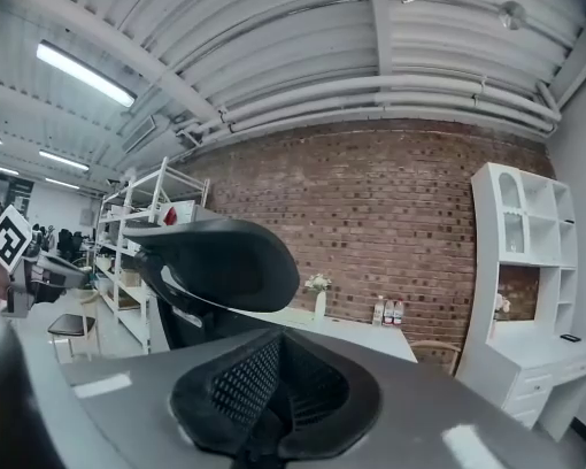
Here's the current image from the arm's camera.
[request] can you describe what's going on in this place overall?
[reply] it looks like an indoor office or workshop seen through a wide, distorted lens, with a brick wall at the back and pipes running along a white ceiling. there's a black office chair up close, white shelving on the left and a tall white cabinet with a desk on the right. more chairs and dark clutter sit further back on the left.
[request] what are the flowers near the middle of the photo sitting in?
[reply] they're in a white vase.
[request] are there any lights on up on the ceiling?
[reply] yep, they're on
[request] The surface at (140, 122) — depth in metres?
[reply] 1.90 m
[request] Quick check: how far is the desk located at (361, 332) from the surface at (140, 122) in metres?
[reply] 3.82 m
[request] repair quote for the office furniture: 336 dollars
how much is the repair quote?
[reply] 336 dollars
